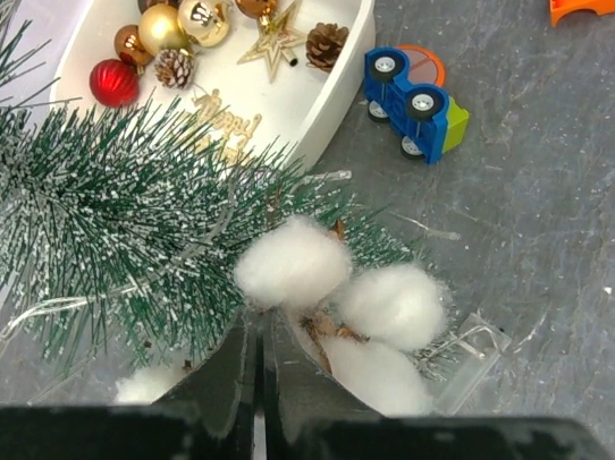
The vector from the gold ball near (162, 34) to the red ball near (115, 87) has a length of 0.09m.
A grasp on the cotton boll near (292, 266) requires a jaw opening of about 0.03m.
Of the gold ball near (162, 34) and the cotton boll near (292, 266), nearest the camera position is the cotton boll.
